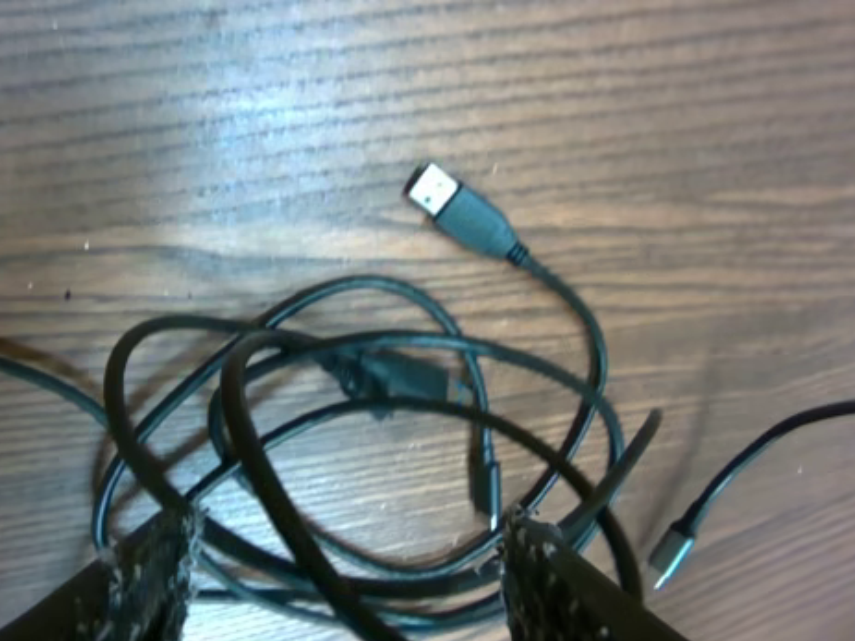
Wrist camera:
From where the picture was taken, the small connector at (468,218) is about 20 centimeters away.
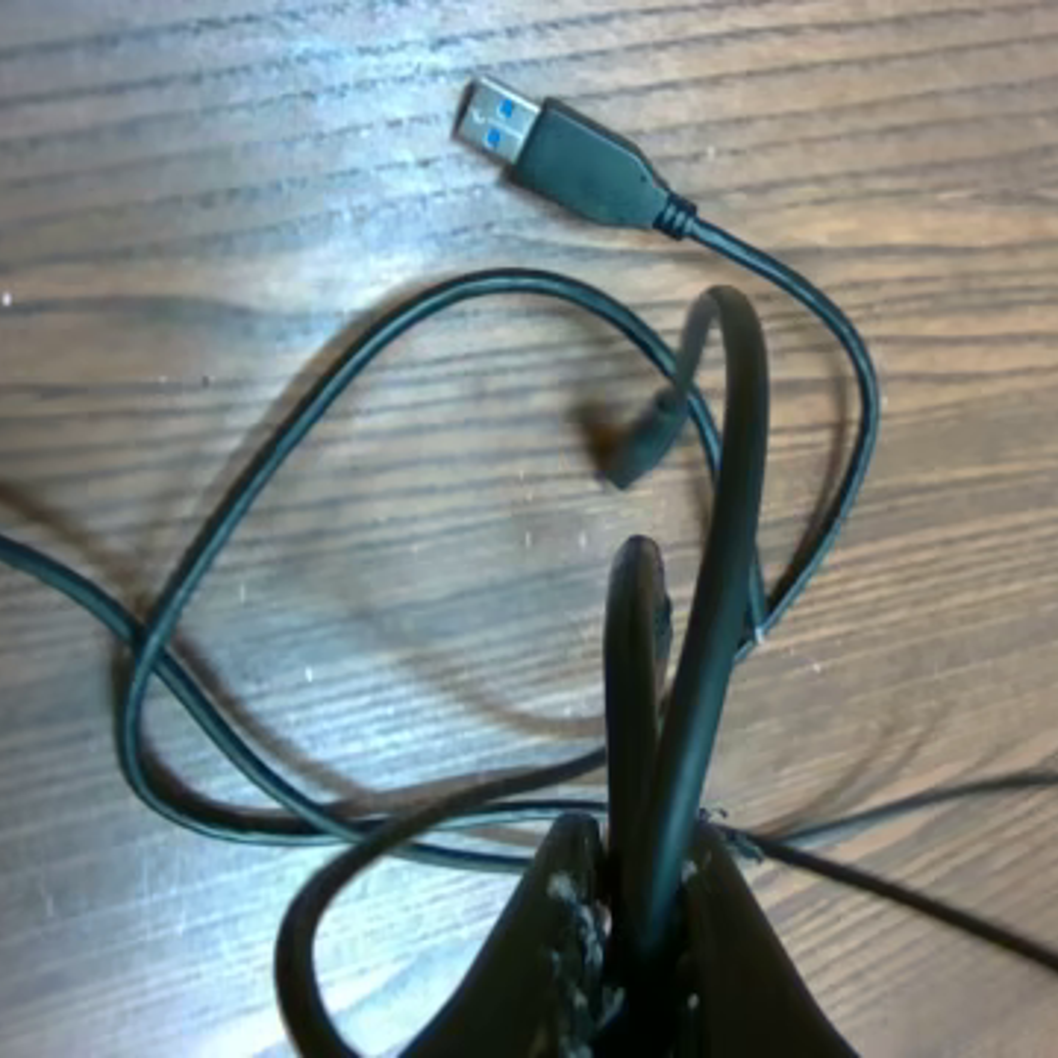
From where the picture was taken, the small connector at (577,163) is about 18 centimeters away.
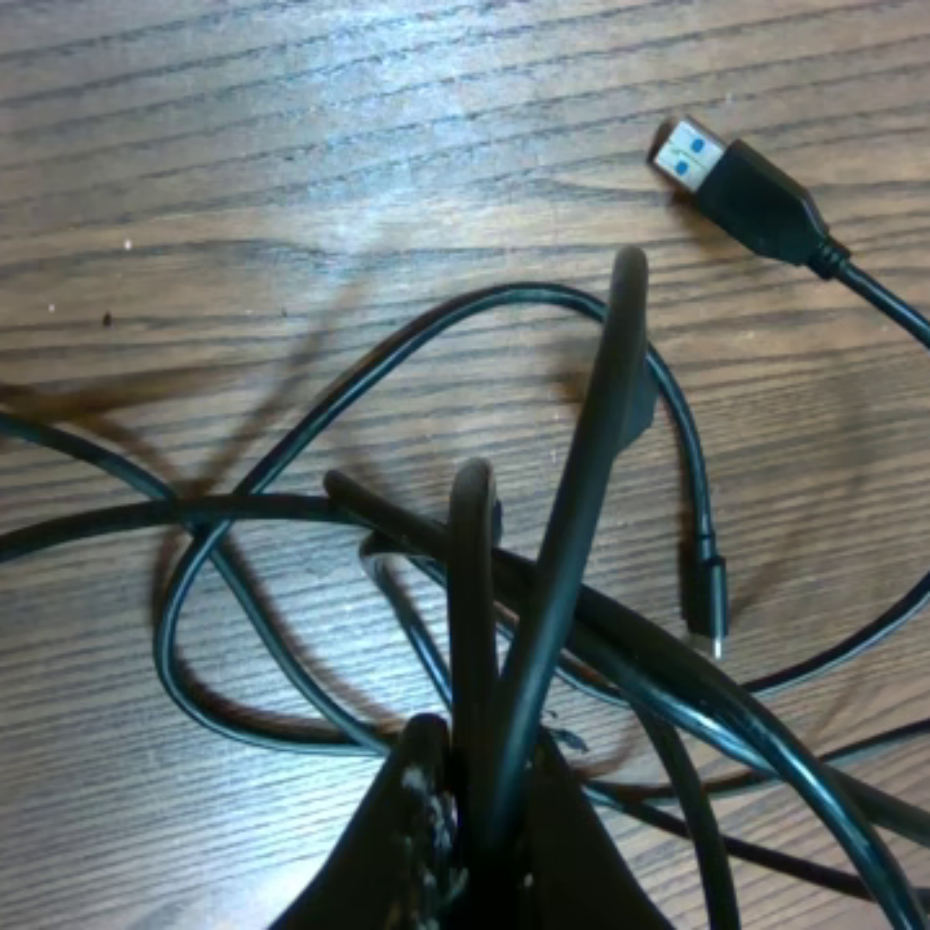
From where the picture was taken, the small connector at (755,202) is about 19 centimeters away.
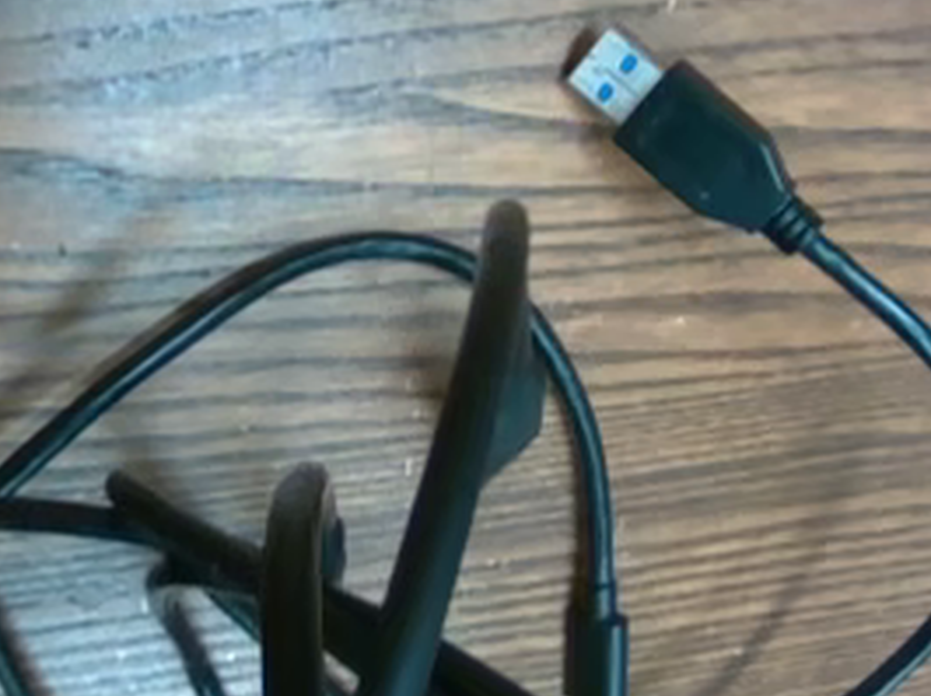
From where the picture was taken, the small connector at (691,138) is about 19 centimeters away.
